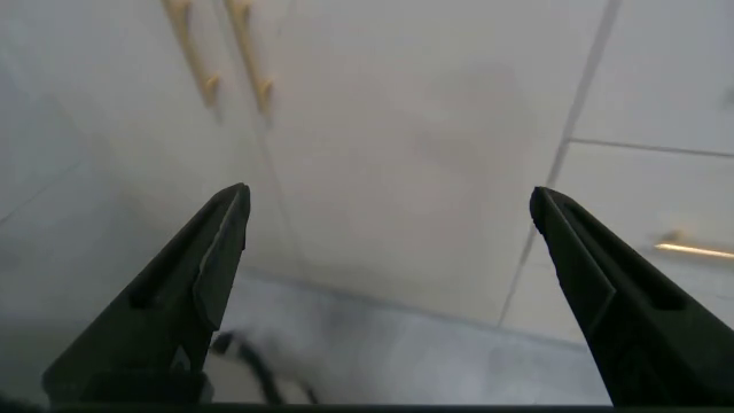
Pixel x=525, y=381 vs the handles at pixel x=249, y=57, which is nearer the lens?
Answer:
Pretty sure it's the handles at pixel x=249, y=57.
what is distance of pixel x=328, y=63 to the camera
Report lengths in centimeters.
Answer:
About 35.8cm.
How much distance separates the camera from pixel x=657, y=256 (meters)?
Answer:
It's 0.404m away.
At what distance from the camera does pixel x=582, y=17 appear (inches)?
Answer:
The depth is 10.5in.
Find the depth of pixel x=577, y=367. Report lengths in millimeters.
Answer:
That's 651mm.
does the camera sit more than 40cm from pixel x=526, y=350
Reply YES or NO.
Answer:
YES
